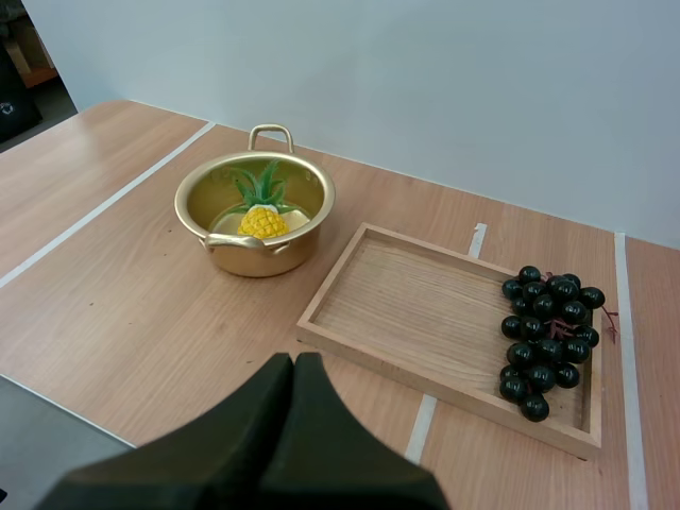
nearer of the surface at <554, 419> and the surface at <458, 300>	the surface at <554, 419>
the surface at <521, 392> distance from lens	323mm
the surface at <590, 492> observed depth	308mm
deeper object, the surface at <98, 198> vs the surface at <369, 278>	the surface at <98, 198>
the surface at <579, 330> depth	355mm
